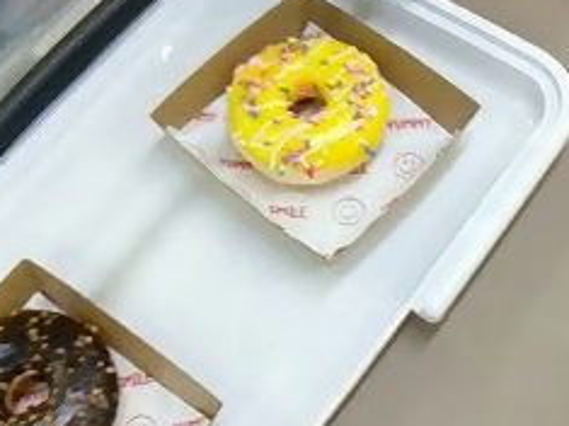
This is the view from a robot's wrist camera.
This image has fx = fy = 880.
[request] If the yellow donut at column 311, row 95 and the chocolate donut at column 32, row 395 swapped places, would the yellow donut at column 311, row 95 end up farther right in the picture?
[reply] no
[request] For someone standing across from the camera and looking straight back at it, is the chocolate donut at column 32, row 395 to the left or right of the yellow donut at column 311, row 95?
[reply] right
